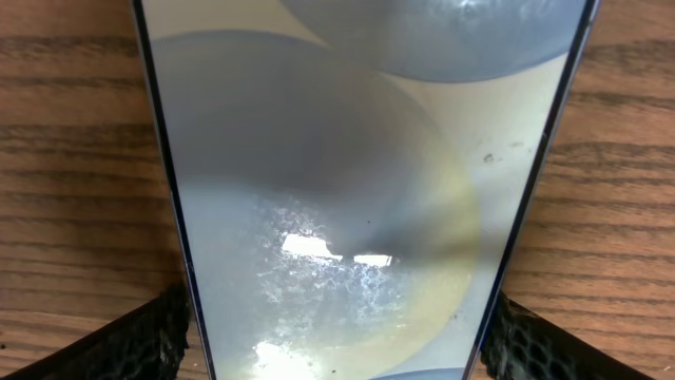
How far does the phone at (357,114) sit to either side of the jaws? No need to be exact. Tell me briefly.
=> About 5 mm right.
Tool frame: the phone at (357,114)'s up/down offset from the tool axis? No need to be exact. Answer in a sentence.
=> Moving 56 mm up aligns it.
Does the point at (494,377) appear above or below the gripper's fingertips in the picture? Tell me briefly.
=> In the picture, the point at (494,377) is below the gripper's fingertips.
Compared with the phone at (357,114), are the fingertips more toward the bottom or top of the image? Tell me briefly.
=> The fingertips are closer to the bottom edge than the phone at (357,114).
